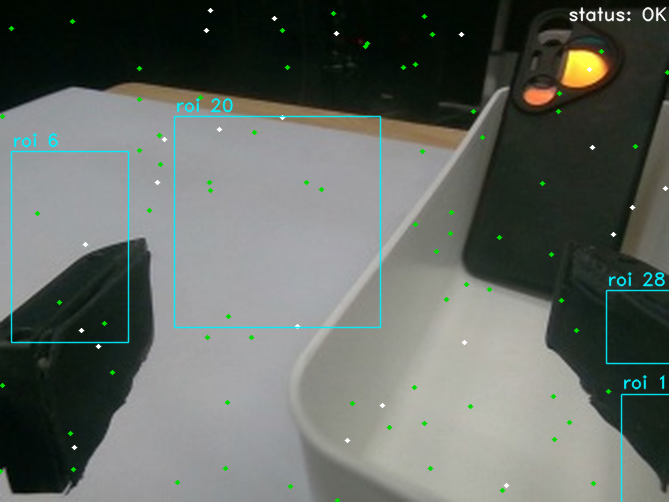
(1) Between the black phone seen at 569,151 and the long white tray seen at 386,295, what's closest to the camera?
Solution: The long white tray.
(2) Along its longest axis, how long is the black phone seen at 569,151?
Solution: 16.4 cm.
